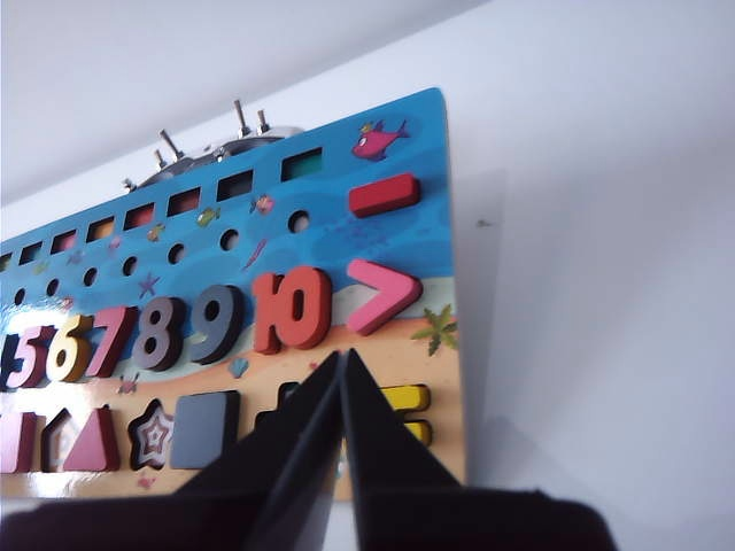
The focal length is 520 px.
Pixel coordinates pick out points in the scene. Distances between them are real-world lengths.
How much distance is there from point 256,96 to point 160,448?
1.576ft

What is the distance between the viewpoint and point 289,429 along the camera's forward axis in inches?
3.08

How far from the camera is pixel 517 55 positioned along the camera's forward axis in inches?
15.86

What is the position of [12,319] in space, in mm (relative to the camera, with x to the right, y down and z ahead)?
(-253, 32, 366)

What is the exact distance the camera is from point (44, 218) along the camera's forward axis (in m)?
0.70

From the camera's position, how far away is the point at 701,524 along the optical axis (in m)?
0.16

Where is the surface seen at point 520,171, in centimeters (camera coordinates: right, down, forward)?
(8.7, -6.0, 31.0)

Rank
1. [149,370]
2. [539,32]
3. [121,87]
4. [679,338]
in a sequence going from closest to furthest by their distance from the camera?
1. [679,338]
2. [149,370]
3. [539,32]
4. [121,87]

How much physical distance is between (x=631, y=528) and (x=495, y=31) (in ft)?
1.32

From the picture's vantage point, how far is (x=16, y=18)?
1.876 ft

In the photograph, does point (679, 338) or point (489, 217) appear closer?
point (679, 338)

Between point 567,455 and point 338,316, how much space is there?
10.9 cm

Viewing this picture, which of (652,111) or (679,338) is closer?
(679,338)

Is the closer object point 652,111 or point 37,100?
point 652,111

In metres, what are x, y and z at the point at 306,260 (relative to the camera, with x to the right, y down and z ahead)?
(-0.033, -0.007, 0.256)

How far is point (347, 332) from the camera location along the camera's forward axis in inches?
9.19

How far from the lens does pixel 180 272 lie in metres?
0.30

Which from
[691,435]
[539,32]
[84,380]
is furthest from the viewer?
[539,32]

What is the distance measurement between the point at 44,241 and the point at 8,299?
48mm

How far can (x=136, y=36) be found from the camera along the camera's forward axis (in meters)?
0.59

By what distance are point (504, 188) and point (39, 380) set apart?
0.31m

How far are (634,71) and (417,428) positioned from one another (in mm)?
267

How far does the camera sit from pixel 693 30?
1.068 feet
